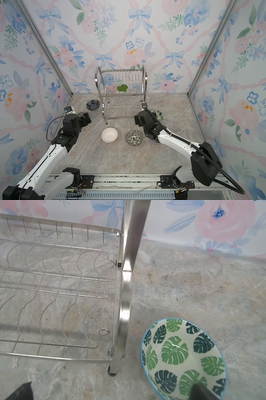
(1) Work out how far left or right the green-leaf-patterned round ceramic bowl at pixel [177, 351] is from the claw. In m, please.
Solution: 0.116 to the right
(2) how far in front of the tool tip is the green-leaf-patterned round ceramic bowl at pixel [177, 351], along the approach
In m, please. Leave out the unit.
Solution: 0.153
